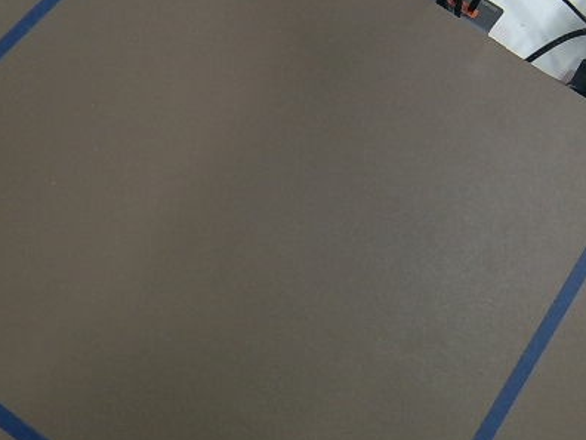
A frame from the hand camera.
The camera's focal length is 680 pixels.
**Question:** I need the actual distance from the spot at pixel (142, 261) to the spot at pixel (419, 9), not the on-screen one.
**Answer:** 26.9cm

**Question:** Pick the nearer of the spot at pixel (431, 294) and the spot at pixel (419, 9).
**Answer:** the spot at pixel (431, 294)

**Question:** What is the true 3D distance from the spot at pixel (240, 129) to the spot at pixel (193, 163)?
**Answer:** 4.0cm

**Question:** How far is the spot at pixel (31, 338) from where the picture was taken?
**Answer:** 39.4cm

